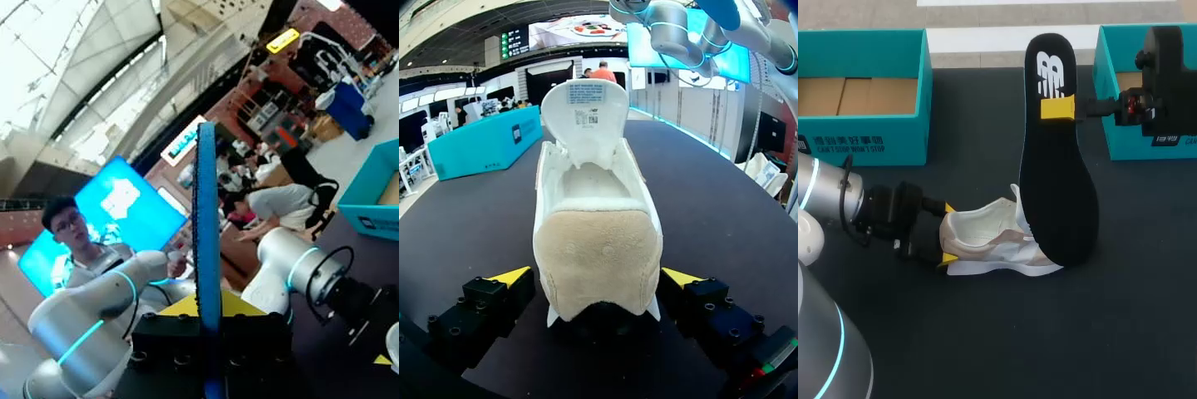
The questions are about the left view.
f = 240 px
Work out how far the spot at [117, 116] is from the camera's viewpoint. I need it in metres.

6.073 m.

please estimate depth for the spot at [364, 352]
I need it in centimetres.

34.8 cm.

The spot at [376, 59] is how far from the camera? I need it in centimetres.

418.8 cm.

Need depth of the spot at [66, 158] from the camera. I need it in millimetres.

5488 mm.

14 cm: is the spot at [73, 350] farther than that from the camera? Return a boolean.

True

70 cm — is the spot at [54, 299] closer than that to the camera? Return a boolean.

True

